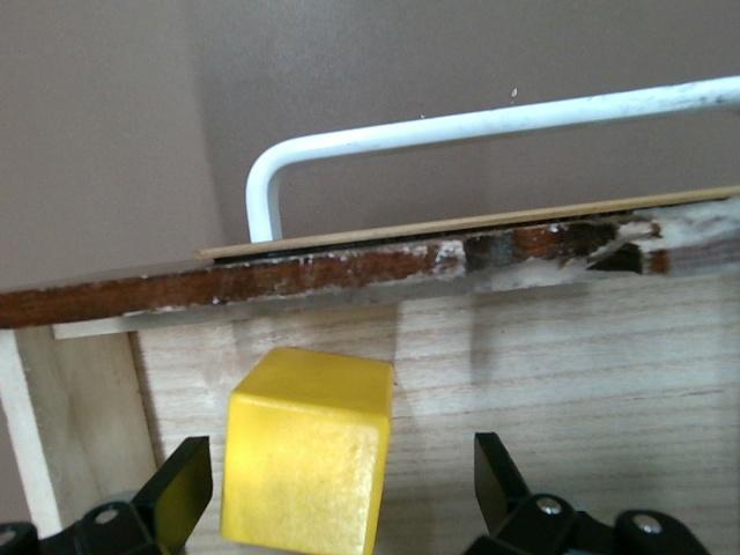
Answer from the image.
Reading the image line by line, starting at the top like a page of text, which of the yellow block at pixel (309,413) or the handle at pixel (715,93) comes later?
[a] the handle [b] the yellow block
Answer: b
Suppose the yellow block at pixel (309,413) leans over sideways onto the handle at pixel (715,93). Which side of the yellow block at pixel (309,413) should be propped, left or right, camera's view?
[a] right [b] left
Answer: a
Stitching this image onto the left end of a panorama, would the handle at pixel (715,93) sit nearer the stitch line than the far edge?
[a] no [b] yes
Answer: b
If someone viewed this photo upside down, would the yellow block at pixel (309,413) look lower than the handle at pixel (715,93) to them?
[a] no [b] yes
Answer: a
